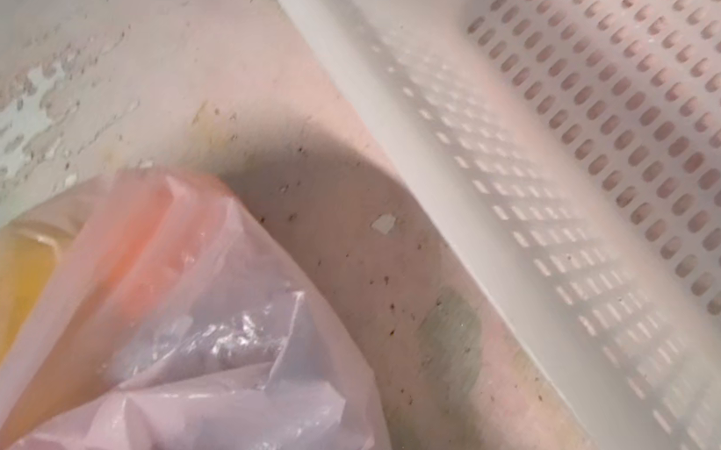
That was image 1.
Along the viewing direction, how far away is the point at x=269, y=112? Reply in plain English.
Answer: In camera coordinates, the point at x=269, y=112 has a depth of 34.6 centimetres.
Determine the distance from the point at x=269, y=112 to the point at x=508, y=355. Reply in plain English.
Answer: distance from the point at x=269, y=112 to the point at x=508, y=355 is roughly 17.8 centimetres
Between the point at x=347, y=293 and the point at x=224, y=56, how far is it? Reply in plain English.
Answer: The Euclidean distance from the point at x=224, y=56 to the point at x=347, y=293 measures 15.1 centimetres.
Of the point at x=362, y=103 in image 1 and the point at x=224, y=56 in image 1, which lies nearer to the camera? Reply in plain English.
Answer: Of the point at x=224, y=56 in image 1 and the point at x=362, y=103 in image 1, the one nearer the lens is the point at x=362, y=103 in image 1.
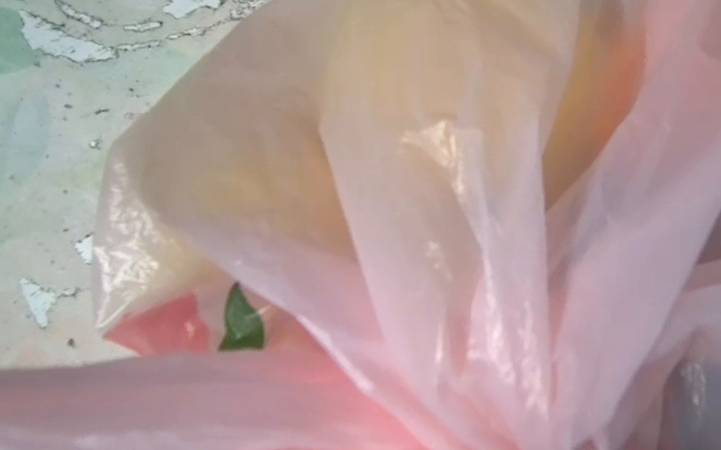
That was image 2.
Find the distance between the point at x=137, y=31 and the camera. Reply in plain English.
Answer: The camera sees the point at x=137, y=31 at a depth of 23.1 centimetres.
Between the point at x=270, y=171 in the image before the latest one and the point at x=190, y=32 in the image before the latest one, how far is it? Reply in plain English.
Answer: Between the point at x=190, y=32 in the image before the latest one and the point at x=270, y=171 in the image before the latest one, the distance is 10.3 centimetres.
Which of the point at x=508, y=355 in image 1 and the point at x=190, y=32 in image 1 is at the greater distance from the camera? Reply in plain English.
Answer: Of the point at x=508, y=355 in image 1 and the point at x=190, y=32 in image 1, the one sitting further away is the point at x=190, y=32 in image 1.
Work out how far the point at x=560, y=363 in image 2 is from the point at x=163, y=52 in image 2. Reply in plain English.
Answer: The distance from the point at x=560, y=363 in image 2 to the point at x=163, y=52 in image 2 is 18.4 centimetres.
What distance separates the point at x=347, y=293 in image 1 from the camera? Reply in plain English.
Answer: The camera is separated from the point at x=347, y=293 in image 1 by 30.6 centimetres.
